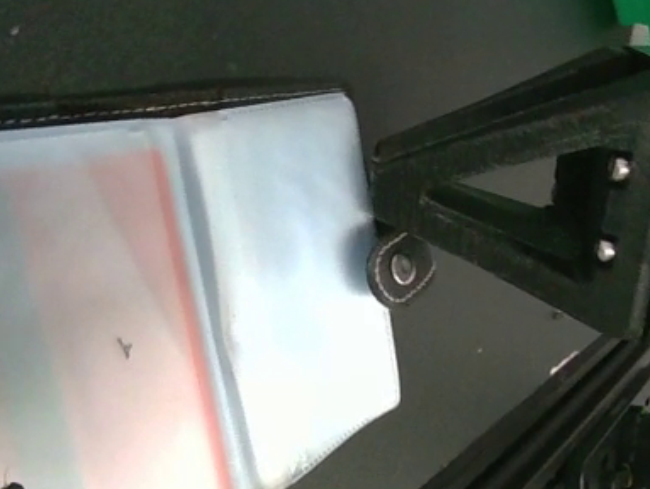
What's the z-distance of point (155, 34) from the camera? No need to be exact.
0.15 meters.
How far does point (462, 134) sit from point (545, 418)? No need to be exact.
0.23 meters.
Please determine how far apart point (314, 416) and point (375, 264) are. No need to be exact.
0.05 meters.
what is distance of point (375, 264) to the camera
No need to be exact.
0.19 meters.
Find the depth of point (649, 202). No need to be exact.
0.16 meters.
